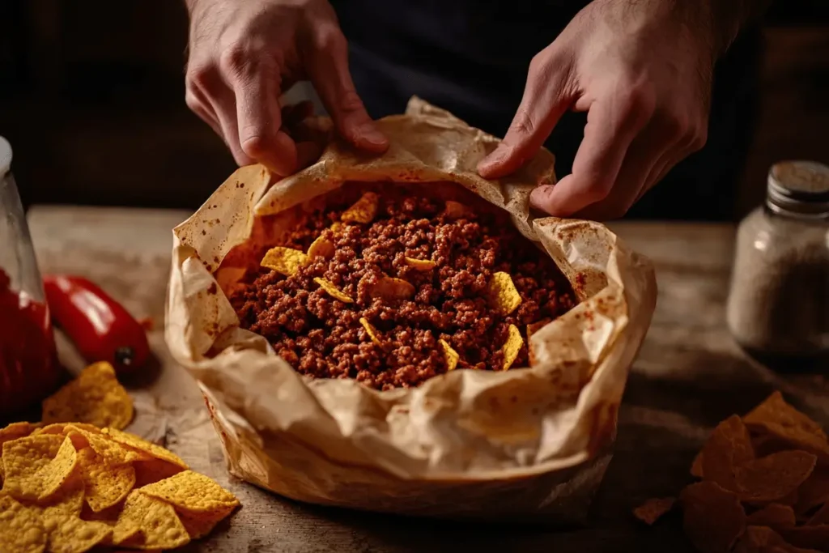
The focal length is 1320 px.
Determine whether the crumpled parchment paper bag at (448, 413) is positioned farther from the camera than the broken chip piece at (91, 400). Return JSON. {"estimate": false}
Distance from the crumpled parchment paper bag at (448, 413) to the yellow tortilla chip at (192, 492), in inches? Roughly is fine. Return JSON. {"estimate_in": 7}
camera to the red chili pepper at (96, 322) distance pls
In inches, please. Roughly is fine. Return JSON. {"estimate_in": 34}
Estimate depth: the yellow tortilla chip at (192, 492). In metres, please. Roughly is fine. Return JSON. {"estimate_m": 0.75}
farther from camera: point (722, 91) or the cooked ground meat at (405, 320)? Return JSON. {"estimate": "point (722, 91)"}
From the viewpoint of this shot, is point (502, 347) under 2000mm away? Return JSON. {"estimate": true}
